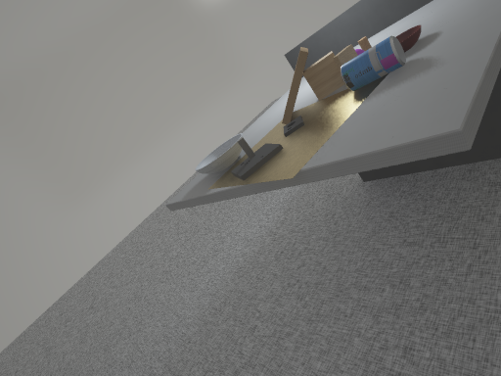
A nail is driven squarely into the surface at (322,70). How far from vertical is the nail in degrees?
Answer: 90
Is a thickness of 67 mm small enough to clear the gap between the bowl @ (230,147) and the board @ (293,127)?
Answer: yes
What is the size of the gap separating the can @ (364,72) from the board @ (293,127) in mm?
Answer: 126
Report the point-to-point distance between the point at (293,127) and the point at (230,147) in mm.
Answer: 293
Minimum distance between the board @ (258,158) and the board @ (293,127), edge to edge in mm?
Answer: 41
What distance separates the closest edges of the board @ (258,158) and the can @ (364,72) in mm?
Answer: 200
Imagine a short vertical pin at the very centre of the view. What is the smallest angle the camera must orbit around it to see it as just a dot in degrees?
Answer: 73
